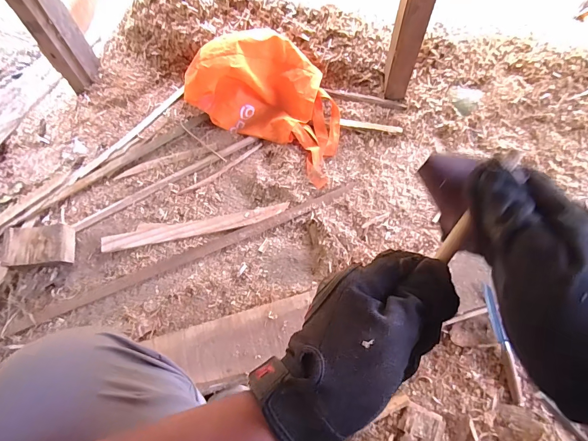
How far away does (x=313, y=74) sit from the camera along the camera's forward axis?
0.883m

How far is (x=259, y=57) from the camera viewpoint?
2.793 ft

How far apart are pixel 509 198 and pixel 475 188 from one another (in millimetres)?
19

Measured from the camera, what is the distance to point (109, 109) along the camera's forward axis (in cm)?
94.1

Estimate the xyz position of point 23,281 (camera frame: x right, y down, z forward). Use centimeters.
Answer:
(-59.2, 13.4, 79.4)

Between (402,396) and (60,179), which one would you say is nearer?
(402,396)

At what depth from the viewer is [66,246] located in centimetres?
77.7

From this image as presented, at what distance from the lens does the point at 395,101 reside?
90.9 cm

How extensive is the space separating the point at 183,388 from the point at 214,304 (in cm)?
41.1

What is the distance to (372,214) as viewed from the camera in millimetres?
812

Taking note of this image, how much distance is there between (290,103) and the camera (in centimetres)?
93.4

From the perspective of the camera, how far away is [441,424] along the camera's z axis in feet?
1.988

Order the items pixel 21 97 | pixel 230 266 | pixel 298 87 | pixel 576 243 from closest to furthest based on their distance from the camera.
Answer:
pixel 576 243, pixel 230 266, pixel 298 87, pixel 21 97

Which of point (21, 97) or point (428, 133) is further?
point (21, 97)

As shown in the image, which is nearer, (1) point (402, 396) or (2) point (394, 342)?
(2) point (394, 342)

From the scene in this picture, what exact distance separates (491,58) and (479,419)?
844mm

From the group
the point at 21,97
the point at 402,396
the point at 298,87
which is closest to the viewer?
the point at 402,396

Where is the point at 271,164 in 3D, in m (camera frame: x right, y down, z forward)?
(-0.055, -0.140, 0.888)

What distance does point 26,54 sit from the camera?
1.279m

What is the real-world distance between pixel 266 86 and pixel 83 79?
50.3cm

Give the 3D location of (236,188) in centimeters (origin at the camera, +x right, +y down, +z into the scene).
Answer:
(-14.0, -7.9, 87.6)

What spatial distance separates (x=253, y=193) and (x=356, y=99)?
0.369 m

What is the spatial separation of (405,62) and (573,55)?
17.98 inches
